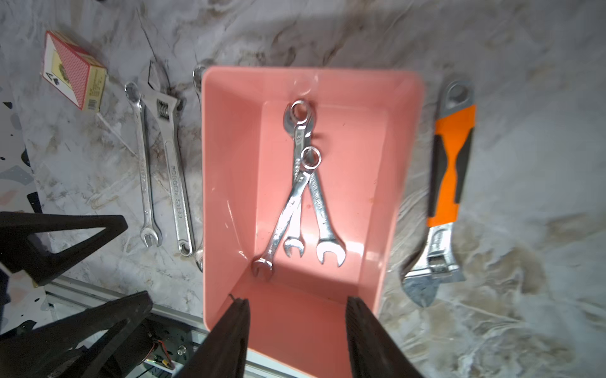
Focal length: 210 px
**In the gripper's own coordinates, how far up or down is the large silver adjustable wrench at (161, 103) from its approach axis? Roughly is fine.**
up by 6 centimetres

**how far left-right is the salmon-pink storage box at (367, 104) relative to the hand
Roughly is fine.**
right by 6 centimetres

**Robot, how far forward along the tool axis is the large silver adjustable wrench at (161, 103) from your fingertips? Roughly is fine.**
23 centimetres

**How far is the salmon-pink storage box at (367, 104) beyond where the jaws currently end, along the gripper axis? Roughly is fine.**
15 centimetres

